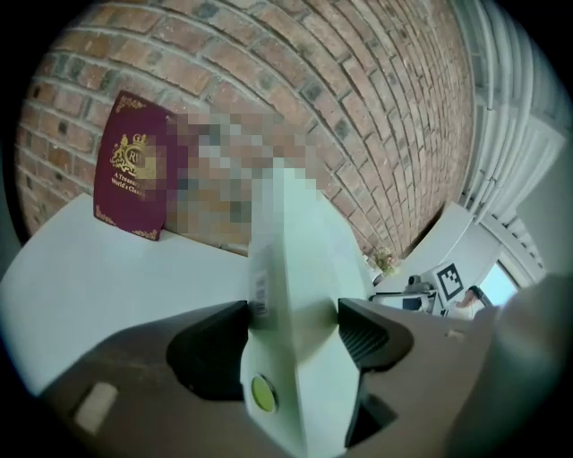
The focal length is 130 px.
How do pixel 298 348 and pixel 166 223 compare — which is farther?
pixel 166 223

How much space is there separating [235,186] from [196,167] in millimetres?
83

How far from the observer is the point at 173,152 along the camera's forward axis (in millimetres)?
141

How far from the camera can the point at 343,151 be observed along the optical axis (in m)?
0.28

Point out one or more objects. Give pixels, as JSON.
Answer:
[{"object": "slab", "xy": [300, 268]}]

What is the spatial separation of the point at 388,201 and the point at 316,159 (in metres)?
0.39

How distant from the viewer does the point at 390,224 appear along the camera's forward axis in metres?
0.59

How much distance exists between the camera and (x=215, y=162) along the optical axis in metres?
0.21

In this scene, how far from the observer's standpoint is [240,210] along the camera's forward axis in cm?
28.9

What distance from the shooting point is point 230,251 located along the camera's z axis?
0.34m

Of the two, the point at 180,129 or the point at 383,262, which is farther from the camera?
the point at 383,262

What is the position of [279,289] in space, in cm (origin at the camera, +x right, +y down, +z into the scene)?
(-0.6, 3.3, 7.3)

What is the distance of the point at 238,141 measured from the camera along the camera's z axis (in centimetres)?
20.6

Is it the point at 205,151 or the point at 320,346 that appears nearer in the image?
the point at 320,346

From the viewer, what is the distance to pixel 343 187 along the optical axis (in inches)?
13.86

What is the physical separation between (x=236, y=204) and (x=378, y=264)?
71.3 cm

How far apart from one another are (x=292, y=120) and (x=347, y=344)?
0.32 meters

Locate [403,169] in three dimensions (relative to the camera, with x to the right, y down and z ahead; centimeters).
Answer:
(42.3, -23.3, 39.0)
